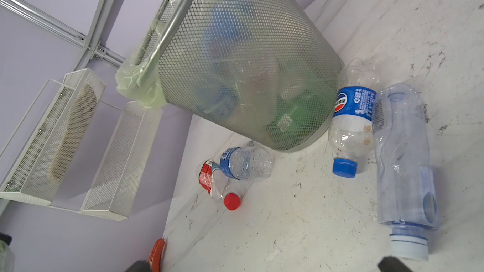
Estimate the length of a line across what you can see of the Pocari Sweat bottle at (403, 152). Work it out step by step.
Actual span ≈ 18.1 cm
Opposite edges: (400, 83), (410, 258)
Apparent span = √((410 − 400)² + (258 − 83)²) = 175 px
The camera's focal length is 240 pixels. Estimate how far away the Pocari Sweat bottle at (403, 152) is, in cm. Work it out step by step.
Distance from the camera = focal length × actual span / apparent span = 240 × 18.1 / 175 = 24.8 cm
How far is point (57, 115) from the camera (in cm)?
67.7
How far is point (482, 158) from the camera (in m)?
0.24
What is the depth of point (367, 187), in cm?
32.4
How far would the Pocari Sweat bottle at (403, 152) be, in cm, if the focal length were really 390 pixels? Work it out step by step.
Distance from the camera = focal length × actual span / apparent span = 390 × 18.1 / 175 = 40.3 cm
